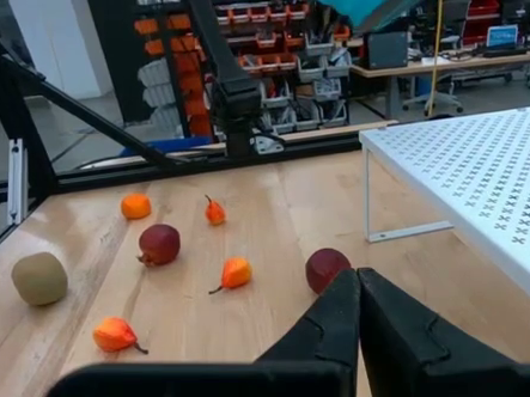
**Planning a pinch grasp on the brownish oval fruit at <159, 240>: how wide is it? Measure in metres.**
0.046

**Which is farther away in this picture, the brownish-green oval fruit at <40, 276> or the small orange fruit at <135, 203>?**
small orange fruit

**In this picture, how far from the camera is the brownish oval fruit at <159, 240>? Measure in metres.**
0.459

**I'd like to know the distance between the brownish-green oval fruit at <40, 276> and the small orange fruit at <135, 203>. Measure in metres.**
0.201

